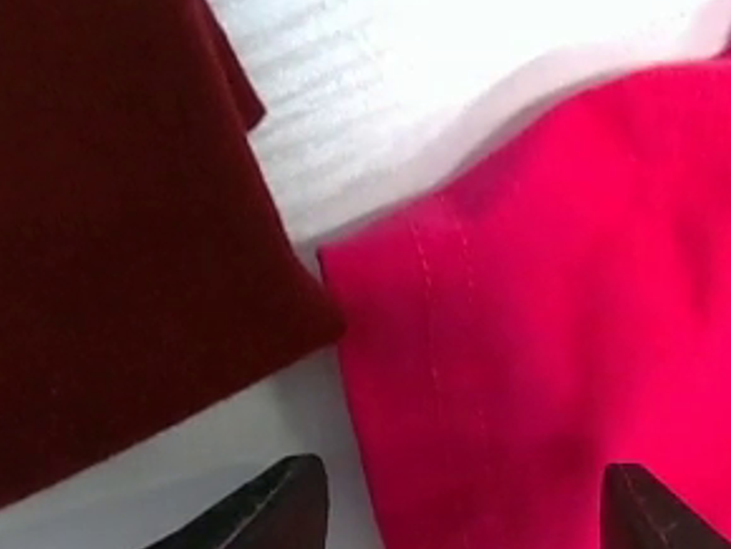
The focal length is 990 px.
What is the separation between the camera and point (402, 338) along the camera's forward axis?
146 millimetres

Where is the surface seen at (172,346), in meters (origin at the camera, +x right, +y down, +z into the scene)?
(-0.022, 0.009, 0.121)

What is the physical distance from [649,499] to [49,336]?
7.3cm

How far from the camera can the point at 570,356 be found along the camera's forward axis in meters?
0.150

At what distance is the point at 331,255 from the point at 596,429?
50mm

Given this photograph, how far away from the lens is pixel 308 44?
0.143 m

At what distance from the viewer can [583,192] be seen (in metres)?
0.147

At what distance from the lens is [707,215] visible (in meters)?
0.150

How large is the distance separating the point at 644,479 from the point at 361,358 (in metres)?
0.045

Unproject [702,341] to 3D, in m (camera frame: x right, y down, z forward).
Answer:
(0.054, 0.011, 0.153)

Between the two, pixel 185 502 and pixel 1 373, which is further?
pixel 185 502

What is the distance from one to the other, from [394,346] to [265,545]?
0.042 meters

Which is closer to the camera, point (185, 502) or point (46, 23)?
point (46, 23)

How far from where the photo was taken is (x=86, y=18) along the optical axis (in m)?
0.111

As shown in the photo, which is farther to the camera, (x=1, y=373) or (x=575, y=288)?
(x=575, y=288)

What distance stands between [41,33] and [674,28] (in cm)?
9.6

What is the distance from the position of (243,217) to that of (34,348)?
0.090 ft

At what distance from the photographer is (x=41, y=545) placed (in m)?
0.143

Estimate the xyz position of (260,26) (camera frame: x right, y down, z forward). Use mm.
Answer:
(-14, -34, 141)

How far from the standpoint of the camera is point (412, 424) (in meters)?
0.150

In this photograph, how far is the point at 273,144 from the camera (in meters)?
0.143
